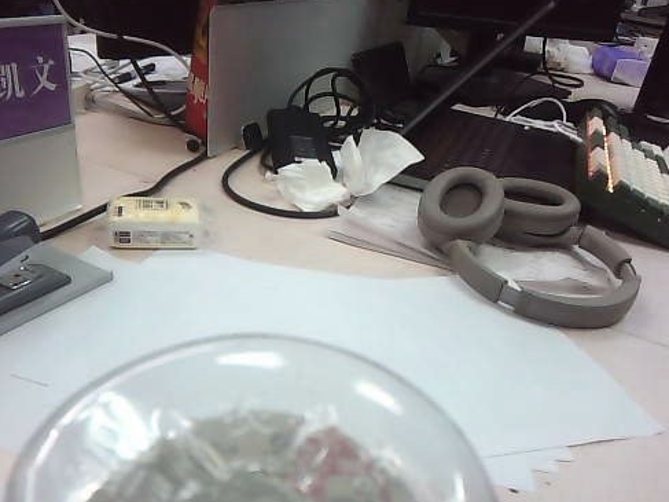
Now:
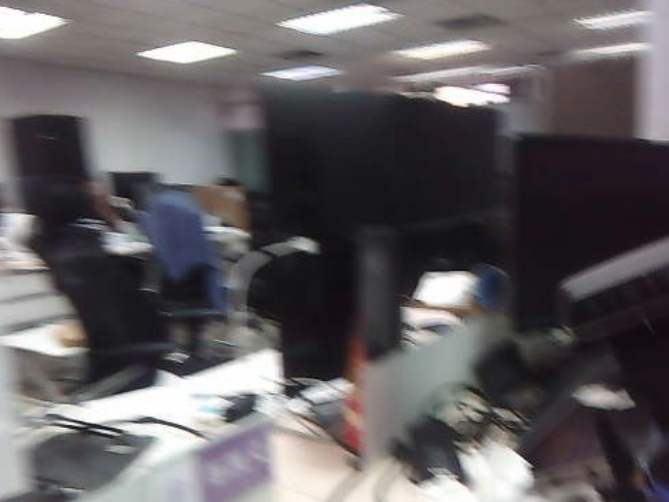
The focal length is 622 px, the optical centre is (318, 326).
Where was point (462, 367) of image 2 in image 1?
[342, 50]
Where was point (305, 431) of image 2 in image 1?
[134, 108]
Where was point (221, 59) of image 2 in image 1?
out of view
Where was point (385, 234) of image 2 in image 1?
out of view
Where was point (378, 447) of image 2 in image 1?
[229, 133]
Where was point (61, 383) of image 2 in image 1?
out of view
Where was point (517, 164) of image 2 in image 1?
out of view
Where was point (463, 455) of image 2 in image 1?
[331, 144]
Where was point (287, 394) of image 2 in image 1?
[108, 53]
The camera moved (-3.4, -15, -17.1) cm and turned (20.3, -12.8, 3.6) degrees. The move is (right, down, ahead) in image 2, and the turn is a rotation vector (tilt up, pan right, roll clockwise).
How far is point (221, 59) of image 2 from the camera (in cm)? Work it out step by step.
Same point in image 1: out of view, so can't triangulate
Estimated depth ~ 613.0 cm
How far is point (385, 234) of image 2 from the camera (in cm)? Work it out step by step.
Same point in image 1: out of view, so can't triangulate
Estimated depth ~ 106.7 cm
